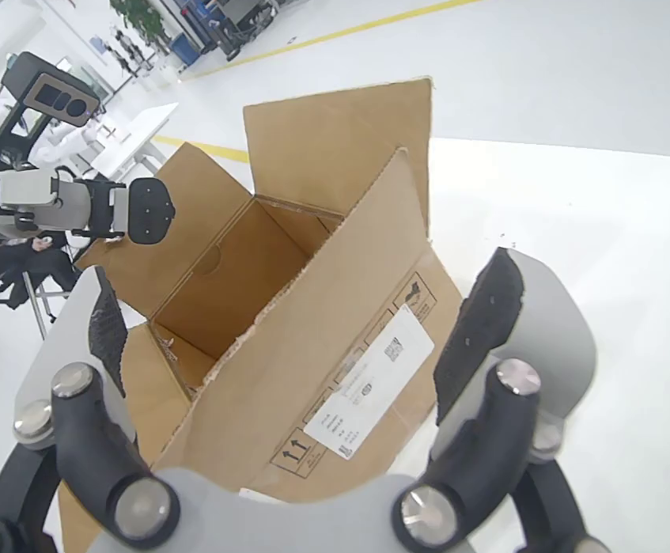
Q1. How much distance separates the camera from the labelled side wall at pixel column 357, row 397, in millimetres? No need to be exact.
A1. 315

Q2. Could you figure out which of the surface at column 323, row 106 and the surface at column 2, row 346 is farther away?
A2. surface at column 2, row 346

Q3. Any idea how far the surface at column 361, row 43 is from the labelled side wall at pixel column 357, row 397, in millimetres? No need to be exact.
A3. 2982

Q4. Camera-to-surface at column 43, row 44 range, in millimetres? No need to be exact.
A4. 4815

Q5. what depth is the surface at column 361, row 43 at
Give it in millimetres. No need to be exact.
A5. 2688

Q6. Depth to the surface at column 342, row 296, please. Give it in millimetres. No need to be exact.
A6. 263

